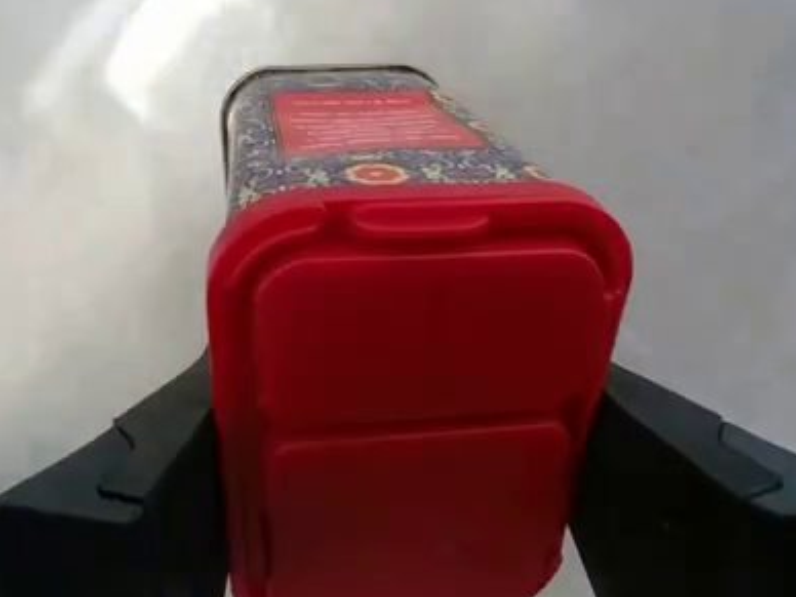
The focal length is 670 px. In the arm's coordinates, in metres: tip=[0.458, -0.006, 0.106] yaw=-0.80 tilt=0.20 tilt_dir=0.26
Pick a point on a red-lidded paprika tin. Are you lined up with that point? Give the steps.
Red-lidded paprika tin: pixel (417, 376)
Spot straight below the gripper: (391, 374)
Error right in the image ≈ -0.004 m
Error up in the image ≈ 0.013 m
Image right, in the arm's axes = (cos(yaw), sin(yaw)) = (cos(-0.80), sin(-0.80)) = (0.697, -0.717)
Image up, in the arm's axes = (-sin(yaw), cos(yaw)) = (0.717, 0.697)
Move = error right * image right + error up * image up = -0.004 * (0.697, -0.717) + 0.013 * (0.717, 0.697) = (0.007, 0.012) m
Target = tip + move = (0.458, -0.006) + (0.007, 0.012) = (0.465, 0.006) m
Length of the move = sqrt(0.007^2 + 0.012^2) = 0.014 m
Lined up (within 0.02 m)? 0.014 < 0.02, so yes
